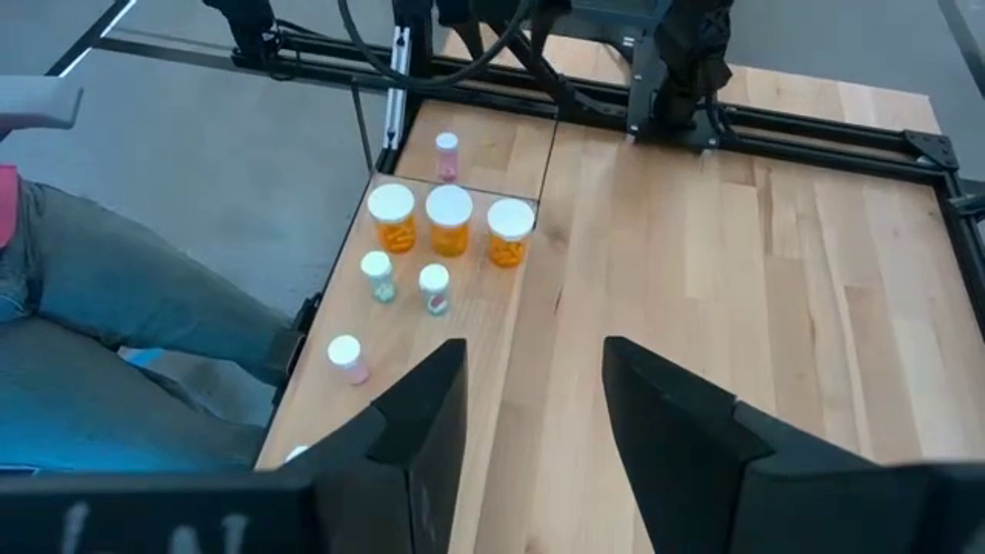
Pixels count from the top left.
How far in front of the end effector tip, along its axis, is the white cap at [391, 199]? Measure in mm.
390 millimetres.
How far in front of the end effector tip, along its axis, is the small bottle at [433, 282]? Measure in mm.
325 millimetres.
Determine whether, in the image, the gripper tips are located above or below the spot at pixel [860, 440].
Above.
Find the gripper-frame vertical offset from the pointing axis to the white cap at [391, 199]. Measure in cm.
Down: 4.8 centimetres.
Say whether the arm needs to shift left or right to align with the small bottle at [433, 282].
Left.
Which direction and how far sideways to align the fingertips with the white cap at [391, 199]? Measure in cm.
Left: 11.3 centimetres.
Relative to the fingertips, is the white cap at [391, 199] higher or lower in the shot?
Higher.
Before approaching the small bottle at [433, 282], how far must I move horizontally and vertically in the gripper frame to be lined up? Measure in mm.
Left: 67 millimetres and down: 110 millimetres.
